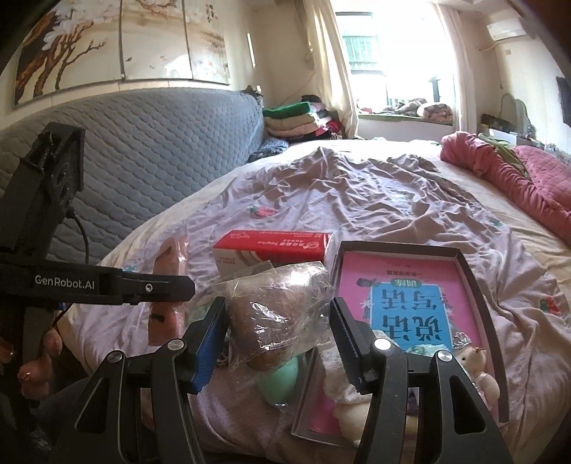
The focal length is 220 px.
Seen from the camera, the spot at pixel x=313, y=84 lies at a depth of 222.5 cm.
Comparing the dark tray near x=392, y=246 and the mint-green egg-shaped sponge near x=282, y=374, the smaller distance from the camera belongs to the mint-green egg-shaped sponge.
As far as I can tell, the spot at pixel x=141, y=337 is 26.7 cm from the camera.
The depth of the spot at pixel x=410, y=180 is 64.6 cm.
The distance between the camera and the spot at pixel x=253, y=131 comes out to 149.4 cm.
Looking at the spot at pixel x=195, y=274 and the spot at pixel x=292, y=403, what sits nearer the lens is the spot at pixel x=292, y=403.
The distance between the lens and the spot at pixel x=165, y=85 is 92.8 cm.
